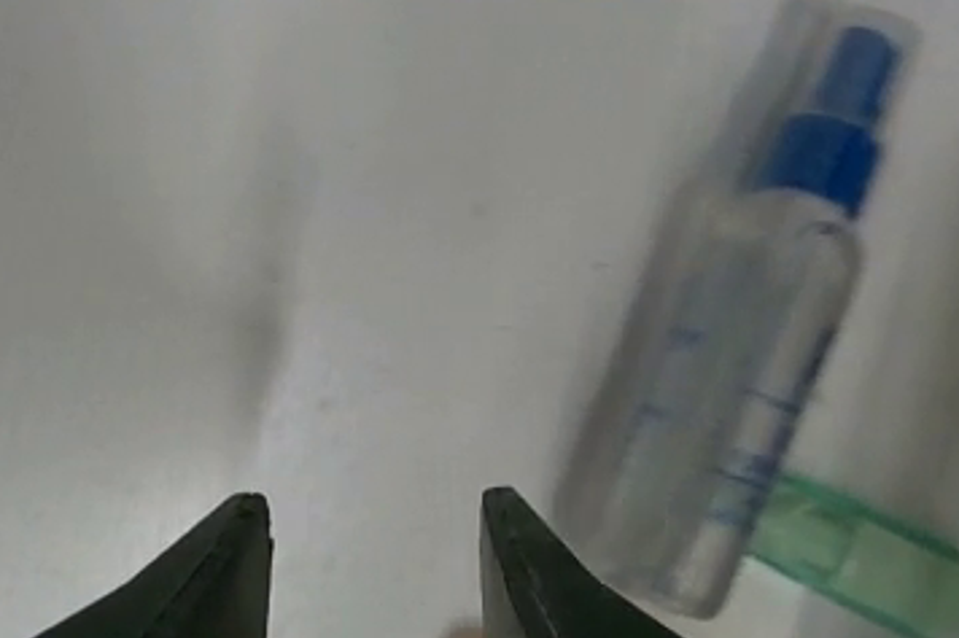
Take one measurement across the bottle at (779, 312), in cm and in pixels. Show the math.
Real size ≈ 3.1 cm
Opposite edges: (689, 278), (832, 333)
Apparent size = √((832 − 689)² + (333 − 278)²) = 153 px
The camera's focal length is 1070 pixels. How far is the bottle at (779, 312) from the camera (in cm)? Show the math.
Depth = focal length × real size ÷ apparent size = 1070 × 3.1 ÷ 153 = 21.7 cm
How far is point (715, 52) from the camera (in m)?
0.23
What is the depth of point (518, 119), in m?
0.21
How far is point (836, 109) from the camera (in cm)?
21.9
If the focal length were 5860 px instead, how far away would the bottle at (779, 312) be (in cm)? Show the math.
Depth = focal length × real size ÷ apparent size = 5860 × 3.1 ÷ 153 = 118.7 cm
